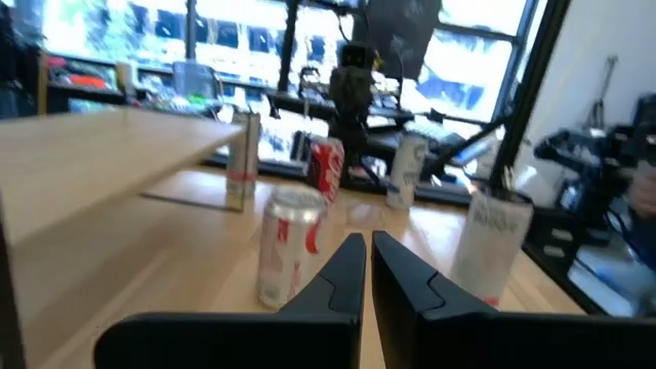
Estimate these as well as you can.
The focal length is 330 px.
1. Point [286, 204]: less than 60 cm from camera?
yes
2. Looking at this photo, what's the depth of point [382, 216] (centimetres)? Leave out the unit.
64.6
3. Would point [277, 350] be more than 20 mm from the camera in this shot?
yes
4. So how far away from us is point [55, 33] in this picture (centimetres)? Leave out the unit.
302.2
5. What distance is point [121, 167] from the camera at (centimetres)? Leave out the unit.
27.8
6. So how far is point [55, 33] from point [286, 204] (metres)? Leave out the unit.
3.958
